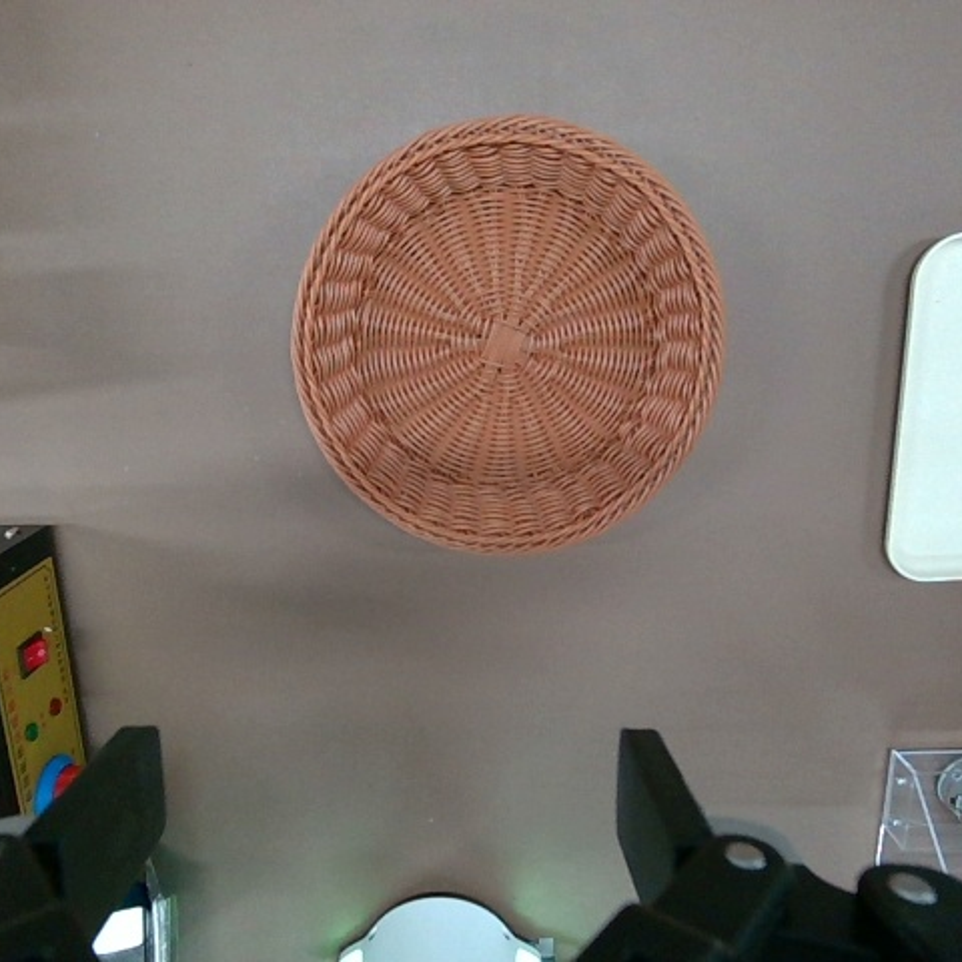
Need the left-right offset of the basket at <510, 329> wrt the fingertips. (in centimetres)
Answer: 5.5 centimetres right or so.
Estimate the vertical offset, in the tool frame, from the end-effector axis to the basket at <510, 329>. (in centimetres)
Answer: Go 10.1 centimetres up.
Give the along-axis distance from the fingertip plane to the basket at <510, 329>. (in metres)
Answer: 0.424 metres along the approach axis.
